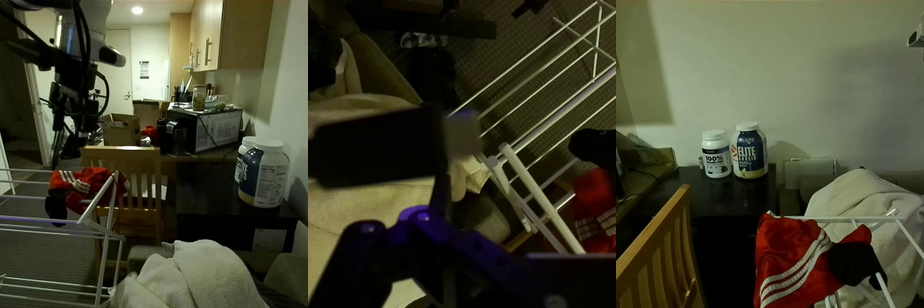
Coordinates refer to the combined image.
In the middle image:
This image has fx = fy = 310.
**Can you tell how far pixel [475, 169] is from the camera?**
87.2cm

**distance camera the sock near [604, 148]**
49.7cm

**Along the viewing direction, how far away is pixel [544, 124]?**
46.0cm

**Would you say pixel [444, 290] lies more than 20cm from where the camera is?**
no

